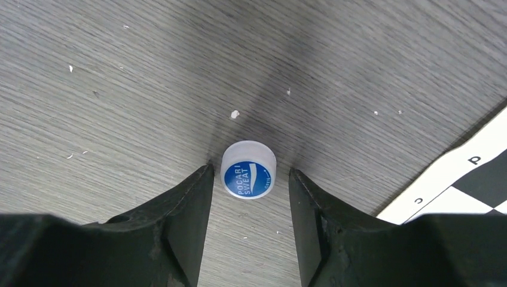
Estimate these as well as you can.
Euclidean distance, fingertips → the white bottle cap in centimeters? That's about 2.2 centimeters.
